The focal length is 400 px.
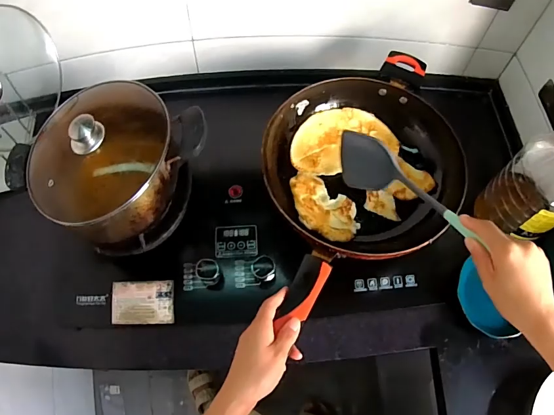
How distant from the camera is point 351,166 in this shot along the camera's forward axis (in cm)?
58.6

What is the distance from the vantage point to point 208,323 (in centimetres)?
66.7

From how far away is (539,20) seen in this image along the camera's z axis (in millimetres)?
649

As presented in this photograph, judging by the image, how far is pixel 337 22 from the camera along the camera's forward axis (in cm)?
73.9

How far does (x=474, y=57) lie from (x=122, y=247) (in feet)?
2.74

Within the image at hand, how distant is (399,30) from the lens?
738 mm

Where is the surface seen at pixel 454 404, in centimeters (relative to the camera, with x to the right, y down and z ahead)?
(29.8, 34.8, 59.4)

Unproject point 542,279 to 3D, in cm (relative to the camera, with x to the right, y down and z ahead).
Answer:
(26.4, 7.1, 33.5)

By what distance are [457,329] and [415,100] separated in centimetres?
41.8

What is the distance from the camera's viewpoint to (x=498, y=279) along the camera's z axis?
34.5cm

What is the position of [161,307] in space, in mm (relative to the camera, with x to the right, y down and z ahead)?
(-207, 169, 670)

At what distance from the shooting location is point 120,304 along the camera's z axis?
2.231 ft

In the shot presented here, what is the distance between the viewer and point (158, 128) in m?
0.62

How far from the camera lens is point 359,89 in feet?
2.26

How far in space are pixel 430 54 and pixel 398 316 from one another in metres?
0.56
